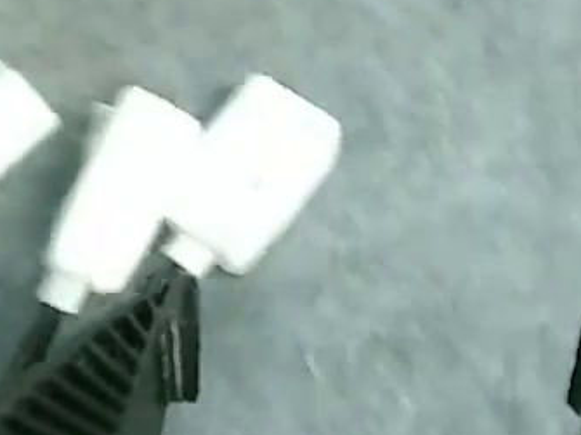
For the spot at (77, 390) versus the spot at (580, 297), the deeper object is the spot at (580, 297).
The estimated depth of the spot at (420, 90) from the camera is 23.4 centimetres.
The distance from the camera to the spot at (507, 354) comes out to 20.9 centimetres.
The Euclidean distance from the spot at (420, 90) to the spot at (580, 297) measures 7.3 centimetres.
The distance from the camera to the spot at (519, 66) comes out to 23.6 centimetres.
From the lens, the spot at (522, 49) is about 23.8 centimetres away.
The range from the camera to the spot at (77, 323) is 21.3 centimetres.
